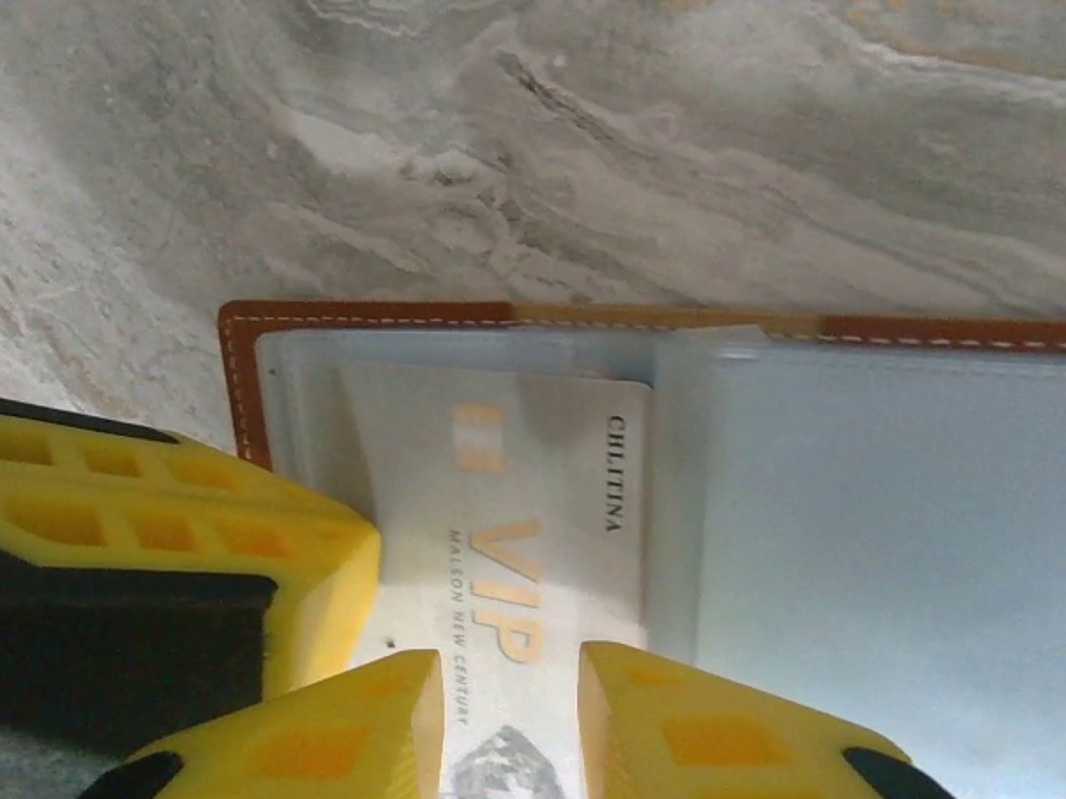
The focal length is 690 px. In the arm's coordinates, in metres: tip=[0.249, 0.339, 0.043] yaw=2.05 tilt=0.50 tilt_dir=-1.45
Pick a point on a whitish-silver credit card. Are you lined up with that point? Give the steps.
Whitish-silver credit card: at (519, 487)
Spot straight below the gripper: (569, 603)
Offset right in the picture ≈ -0.008 m
Offset up in the picture ≈ 0.020 m
Picture right, in the arm's axes = (cos(yaw), sin(yaw)) = (cos(2.05), sin(2.05)) = (-0.461, 0.887)
Picture up, in the arm's axes = (-sin(yaw), cos(yaw)) = (-0.887, -0.461)
Move = offset right · picture right + offset up · picture up = -0.008 · (-0.461, 0.887) + 0.020 · (-0.887, -0.461) = (-0.014, -0.016) m
Target = tip + move = (0.249, 0.339) + (-0.014, -0.016) = (0.235, 0.323) m
Length of the move = √((-0.014)² + (-0.016)²) = 0.021 m
Lined up (within 0.02 m)? 0.021 ≥ 0.02, so no
